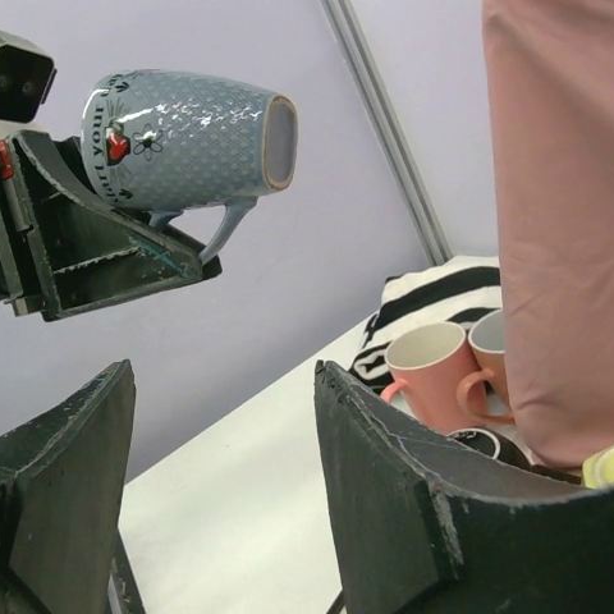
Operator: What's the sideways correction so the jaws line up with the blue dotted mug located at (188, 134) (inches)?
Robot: Left by 0.6 in.
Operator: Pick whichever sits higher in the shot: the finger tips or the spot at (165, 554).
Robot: The finger tips.
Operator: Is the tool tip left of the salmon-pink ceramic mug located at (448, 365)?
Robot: Yes.
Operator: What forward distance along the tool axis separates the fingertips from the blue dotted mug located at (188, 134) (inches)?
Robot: Around 5.0 in.
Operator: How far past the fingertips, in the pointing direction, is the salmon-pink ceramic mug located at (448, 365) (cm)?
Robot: Around 19.9 cm.
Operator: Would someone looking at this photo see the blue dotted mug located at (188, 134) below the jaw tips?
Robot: No.
